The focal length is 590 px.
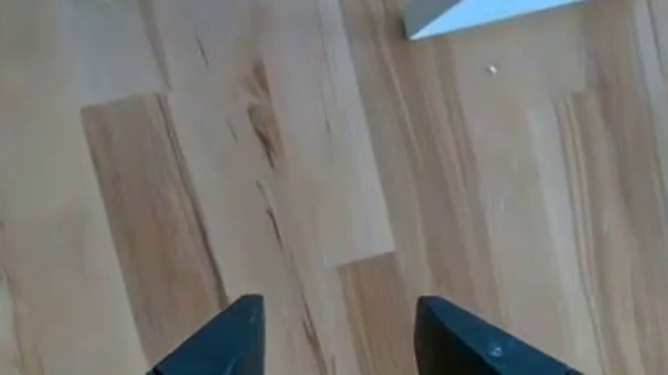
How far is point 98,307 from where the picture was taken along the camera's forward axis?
0.261 meters

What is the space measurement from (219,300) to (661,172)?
25.5 cm

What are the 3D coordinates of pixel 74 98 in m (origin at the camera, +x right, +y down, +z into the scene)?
(-0.119, -0.041, 0.262)

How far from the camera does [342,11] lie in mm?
296

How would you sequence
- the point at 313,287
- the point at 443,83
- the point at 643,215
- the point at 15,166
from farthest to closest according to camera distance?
the point at 643,215
the point at 443,83
the point at 313,287
the point at 15,166

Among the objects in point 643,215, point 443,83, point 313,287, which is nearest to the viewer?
point 313,287

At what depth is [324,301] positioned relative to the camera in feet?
0.947

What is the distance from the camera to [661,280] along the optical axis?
1.114 feet

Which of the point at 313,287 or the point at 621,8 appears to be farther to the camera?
the point at 621,8

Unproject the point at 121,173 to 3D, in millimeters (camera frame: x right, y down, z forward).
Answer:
(-99, -6, 266)

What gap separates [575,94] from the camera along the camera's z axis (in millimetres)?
329

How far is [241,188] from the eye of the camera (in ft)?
0.919

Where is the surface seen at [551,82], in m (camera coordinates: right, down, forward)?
(0.116, -0.056, 0.325)

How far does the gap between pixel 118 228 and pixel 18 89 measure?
76 mm

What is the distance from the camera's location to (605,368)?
32.9 centimetres

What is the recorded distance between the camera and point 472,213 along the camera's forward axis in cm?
31.1

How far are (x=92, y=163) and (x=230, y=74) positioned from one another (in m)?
0.076

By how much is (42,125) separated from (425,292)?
202 millimetres

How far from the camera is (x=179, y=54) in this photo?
275mm

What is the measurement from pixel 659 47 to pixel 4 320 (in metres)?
0.369

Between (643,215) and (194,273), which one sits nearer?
(194,273)

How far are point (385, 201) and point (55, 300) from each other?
0.540 feet

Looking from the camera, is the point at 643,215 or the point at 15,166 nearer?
the point at 15,166
